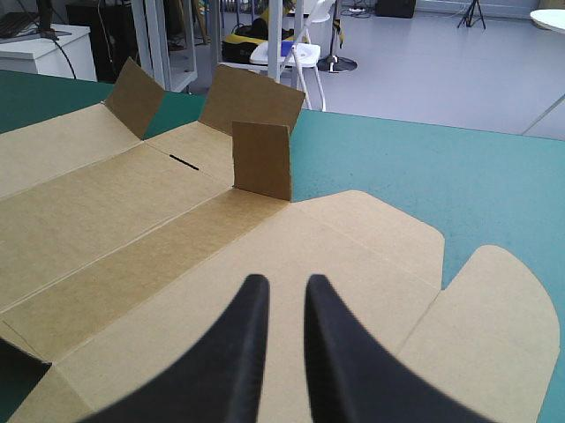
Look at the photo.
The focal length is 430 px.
(1) Camera view: the board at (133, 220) left or right of the gripper?
Solution: Left.
(2) Distance the end effector must still advance to draw even with the board?
Solution: 33 cm.
